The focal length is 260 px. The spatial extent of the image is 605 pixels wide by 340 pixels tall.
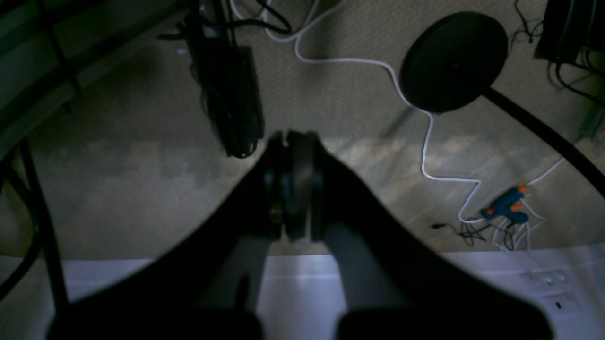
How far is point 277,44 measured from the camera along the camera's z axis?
0.30 meters

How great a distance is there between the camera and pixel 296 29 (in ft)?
0.96

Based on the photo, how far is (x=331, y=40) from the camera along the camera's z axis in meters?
0.30

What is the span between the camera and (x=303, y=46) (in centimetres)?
30.3

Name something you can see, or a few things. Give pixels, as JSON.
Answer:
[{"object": "winding white cable", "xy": [425, 149]}]

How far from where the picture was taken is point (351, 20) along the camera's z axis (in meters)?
0.29

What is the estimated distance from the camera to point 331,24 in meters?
0.29

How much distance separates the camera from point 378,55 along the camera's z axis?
1.034 feet
